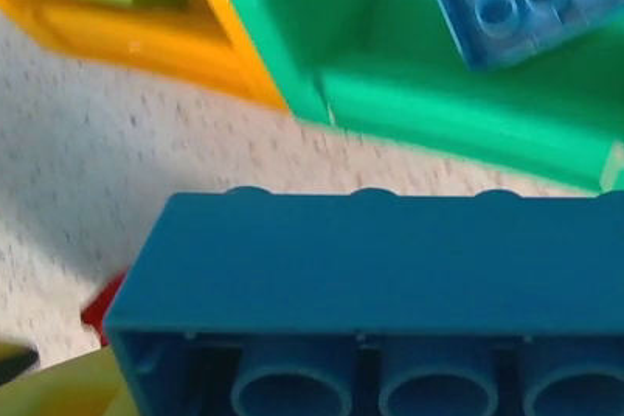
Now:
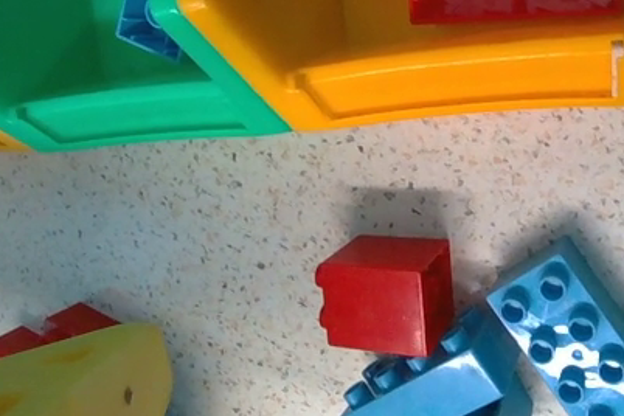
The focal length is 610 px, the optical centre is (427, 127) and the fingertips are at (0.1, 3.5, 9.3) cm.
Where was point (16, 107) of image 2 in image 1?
[313, 70]
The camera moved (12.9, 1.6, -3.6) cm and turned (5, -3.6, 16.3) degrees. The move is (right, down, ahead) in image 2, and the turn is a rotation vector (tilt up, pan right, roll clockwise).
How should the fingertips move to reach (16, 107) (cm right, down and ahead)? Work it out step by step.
Match in image 1: (313, 70)
Lens distortion: small
With the camera's turn undone = (313, 70) rotated by (-5, 3.6, -16.3) degrees = (348, 151)
Disparity in x = 348 - 16 = 332 px
Pixels from centre = 348 - 427 = -79 px
Depth = (focal length * move right - pixels from centre * move ahead) / disparity = (610 * 12.9 - (-79) * (-3.6)) / 332 = (7869 - 284.4) / 332 = 7584.6 / 332 = 22.8 cm
Right of the camera ~ -15.6 cm
Down from the camera ~ -0.7 cm
Offset = (right, down, depth) - fingertips = (-15.6, -0.7, 22.8) - (0.1, 3.5, 9.3) = (-15.7, -4.2, 13.5) cm
Would the fingertips close on that exact spot? no
